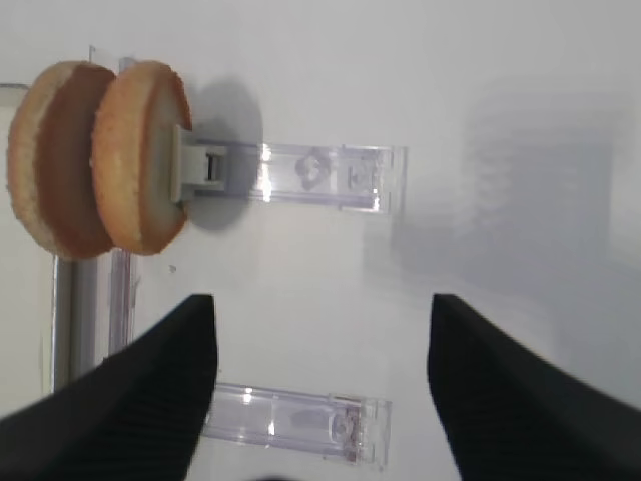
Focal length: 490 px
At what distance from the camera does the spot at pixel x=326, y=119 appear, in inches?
11 inches, roughly.
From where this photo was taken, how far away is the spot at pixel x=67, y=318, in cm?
31 centimetres from the camera.
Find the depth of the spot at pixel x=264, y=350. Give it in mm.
About 300 millimetres.
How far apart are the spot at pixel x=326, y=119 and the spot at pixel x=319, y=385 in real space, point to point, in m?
My estimate is 0.16 metres.
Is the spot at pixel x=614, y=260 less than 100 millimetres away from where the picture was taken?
no
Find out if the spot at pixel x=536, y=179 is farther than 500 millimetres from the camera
no
